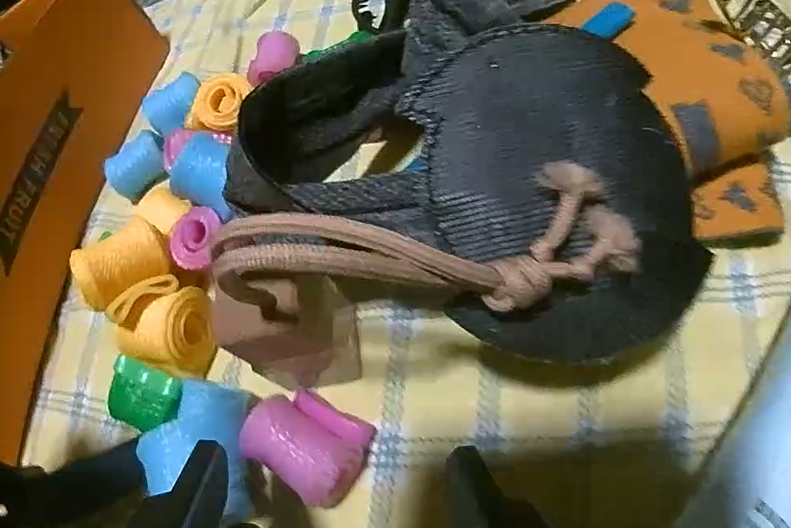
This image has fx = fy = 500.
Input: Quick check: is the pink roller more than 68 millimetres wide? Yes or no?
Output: no
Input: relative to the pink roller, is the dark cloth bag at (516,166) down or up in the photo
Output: up
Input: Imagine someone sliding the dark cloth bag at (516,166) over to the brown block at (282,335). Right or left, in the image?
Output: left
